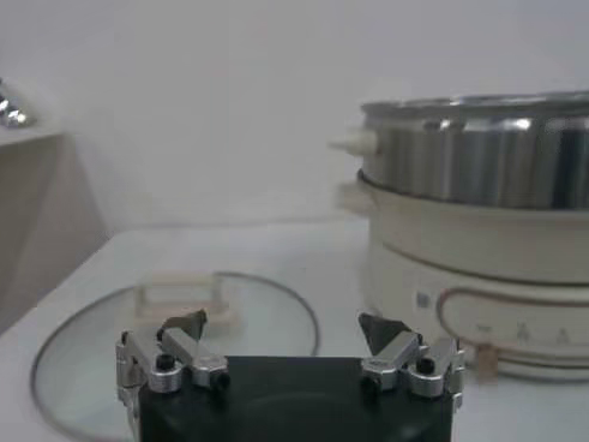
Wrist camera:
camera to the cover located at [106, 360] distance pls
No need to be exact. Approx. 37 cm.
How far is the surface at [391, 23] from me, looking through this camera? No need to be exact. Approx. 66 cm.
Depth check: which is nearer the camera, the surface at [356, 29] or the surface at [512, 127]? The surface at [512, 127].
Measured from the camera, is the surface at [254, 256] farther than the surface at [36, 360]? Yes.
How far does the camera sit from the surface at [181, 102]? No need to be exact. Approx. 67 cm.
